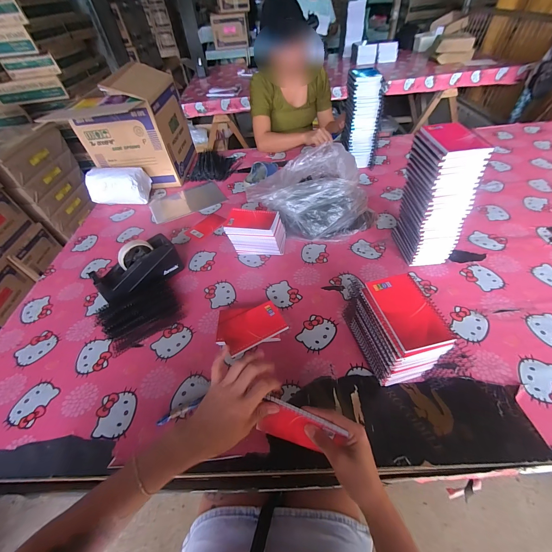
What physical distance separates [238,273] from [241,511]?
1.668 ft

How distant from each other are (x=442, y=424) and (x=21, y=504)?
1809 millimetres

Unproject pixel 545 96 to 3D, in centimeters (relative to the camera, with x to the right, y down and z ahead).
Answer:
(185.5, -123.4, 179.2)

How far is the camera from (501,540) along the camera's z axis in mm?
966

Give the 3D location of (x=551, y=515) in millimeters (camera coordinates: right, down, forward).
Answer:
(1057, 918, 999)

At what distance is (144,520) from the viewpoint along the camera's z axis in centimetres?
106.2

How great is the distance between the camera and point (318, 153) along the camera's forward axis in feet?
2.766

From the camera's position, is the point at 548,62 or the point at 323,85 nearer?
the point at 323,85

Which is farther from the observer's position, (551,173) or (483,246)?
(551,173)

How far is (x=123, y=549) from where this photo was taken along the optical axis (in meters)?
1.013

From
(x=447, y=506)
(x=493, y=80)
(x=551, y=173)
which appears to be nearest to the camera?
(x=551, y=173)

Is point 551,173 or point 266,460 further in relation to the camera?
point 551,173

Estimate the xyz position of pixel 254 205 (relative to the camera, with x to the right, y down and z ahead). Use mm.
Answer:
(-76, -251, 934)

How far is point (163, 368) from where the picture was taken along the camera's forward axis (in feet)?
1.787

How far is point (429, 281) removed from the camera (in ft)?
2.087

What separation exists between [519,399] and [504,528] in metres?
1.010

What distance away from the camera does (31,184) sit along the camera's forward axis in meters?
1.944

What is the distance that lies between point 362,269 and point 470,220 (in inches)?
15.35

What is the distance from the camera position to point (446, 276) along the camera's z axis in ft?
2.107

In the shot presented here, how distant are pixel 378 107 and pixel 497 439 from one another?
97.3cm

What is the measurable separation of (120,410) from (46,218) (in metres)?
2.240

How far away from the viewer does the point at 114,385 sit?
52.5 cm

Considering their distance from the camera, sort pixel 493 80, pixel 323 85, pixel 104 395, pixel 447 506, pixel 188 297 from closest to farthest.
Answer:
pixel 104 395, pixel 188 297, pixel 447 506, pixel 323 85, pixel 493 80
